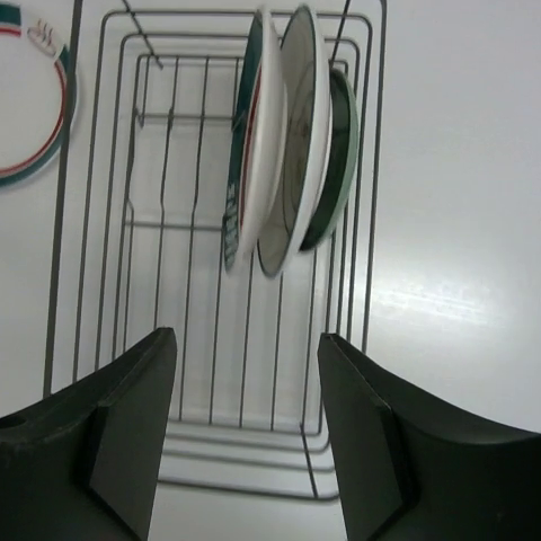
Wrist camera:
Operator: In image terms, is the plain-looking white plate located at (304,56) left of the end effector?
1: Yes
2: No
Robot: 2
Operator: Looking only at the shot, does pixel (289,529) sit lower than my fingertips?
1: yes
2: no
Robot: 1
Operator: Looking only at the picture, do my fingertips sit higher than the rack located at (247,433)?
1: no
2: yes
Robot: 2
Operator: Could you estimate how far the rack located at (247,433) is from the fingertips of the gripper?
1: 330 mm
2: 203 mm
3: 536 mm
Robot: 1
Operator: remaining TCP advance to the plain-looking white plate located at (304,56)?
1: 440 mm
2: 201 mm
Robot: 2
